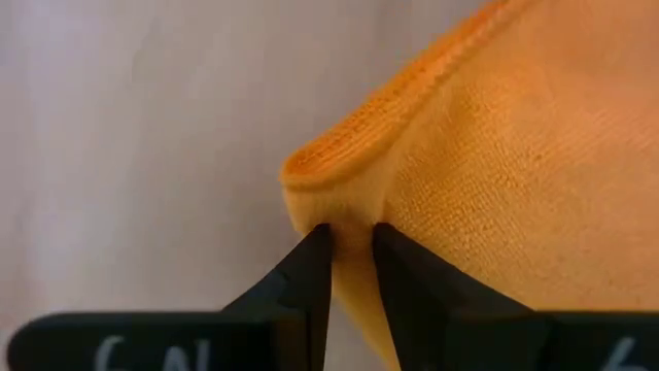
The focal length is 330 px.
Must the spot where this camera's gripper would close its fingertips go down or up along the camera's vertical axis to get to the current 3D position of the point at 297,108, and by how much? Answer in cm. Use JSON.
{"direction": "up", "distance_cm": 4.1}

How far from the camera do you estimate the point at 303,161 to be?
4.05 inches

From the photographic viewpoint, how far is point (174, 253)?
0.106 m

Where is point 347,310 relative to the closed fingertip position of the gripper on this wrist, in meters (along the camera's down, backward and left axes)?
(0.024, -0.005, 0.005)

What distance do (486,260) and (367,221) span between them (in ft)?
0.134

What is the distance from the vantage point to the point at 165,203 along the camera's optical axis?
104 millimetres

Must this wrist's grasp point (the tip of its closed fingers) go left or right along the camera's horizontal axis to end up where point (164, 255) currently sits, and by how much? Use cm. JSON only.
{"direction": "left", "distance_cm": 6.3}

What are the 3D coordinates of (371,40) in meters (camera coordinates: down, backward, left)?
(-0.043, -0.099, -0.012)

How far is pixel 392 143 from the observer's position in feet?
0.341

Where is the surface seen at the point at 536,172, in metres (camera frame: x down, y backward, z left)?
(-0.004, -0.105, -0.065)

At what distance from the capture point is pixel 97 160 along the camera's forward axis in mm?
106

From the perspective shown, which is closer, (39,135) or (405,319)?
(405,319)

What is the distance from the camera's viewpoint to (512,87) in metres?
0.104

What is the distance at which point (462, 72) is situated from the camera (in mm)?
104

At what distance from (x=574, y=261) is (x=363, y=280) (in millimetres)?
68

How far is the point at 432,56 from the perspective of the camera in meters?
0.101

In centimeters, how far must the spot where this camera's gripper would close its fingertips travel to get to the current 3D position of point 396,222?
1.3

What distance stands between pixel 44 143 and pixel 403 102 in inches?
4.49

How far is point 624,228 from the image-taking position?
10.6 centimetres

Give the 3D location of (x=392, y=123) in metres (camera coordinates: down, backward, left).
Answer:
(-0.019, -0.102, -0.019)

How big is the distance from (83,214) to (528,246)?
14.4 cm

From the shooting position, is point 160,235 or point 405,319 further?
point 160,235

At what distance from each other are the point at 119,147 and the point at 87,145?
11mm

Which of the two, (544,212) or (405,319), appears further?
(544,212)
